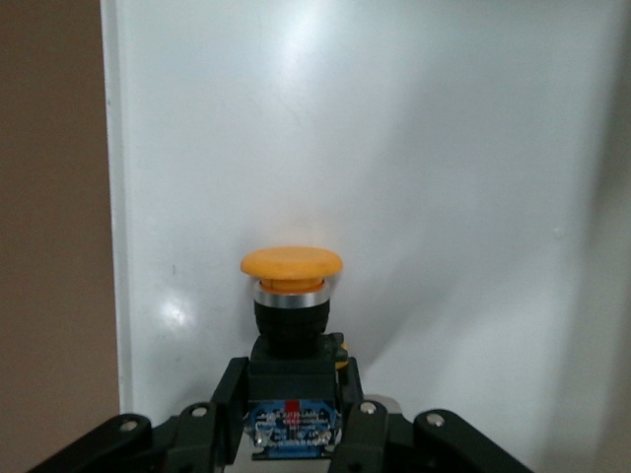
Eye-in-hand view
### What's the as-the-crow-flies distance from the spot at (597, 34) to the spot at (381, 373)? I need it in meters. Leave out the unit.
0.183

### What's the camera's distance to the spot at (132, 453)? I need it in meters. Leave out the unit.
0.102

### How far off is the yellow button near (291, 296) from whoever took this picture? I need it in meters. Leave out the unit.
0.143

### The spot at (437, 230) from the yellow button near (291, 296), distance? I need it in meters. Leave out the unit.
0.080

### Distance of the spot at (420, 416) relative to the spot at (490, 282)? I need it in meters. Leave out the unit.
0.096

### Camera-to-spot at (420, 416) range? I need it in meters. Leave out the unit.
0.110

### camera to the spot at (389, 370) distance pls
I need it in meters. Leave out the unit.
0.194

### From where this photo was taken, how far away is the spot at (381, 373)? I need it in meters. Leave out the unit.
0.195

